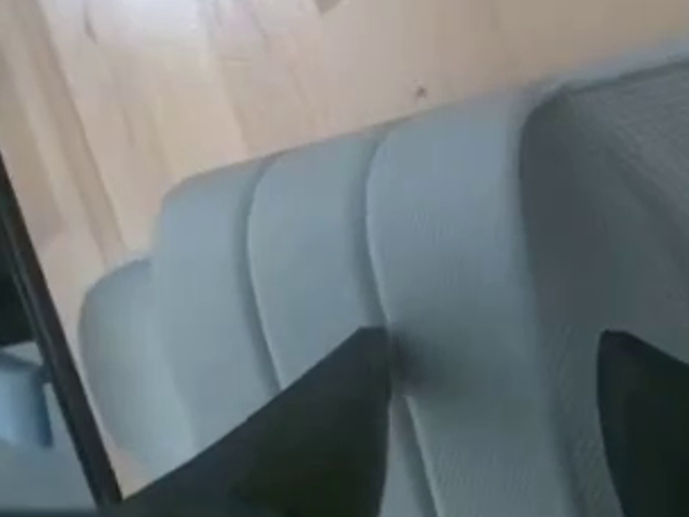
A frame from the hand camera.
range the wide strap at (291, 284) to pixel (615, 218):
5.1cm
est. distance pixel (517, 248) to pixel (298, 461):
4.0cm
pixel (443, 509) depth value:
10.7cm
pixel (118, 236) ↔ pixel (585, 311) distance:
24.0cm
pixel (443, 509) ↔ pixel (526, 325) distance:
3.3cm
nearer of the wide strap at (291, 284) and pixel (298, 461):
pixel (298, 461)
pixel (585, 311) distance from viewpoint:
9.6cm
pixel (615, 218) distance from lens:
9.9cm
